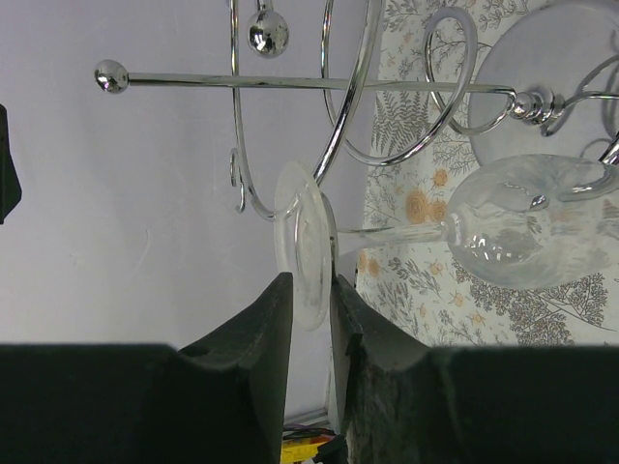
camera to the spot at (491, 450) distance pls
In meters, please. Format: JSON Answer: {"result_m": 0.029}
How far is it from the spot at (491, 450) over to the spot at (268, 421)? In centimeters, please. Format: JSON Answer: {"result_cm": 5.1}
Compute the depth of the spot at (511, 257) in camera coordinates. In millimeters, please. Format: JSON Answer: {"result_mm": 174}
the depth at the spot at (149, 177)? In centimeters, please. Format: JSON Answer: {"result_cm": 51.2}
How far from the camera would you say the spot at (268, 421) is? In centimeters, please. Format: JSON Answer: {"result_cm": 7.2}
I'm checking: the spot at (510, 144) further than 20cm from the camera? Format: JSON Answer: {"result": true}
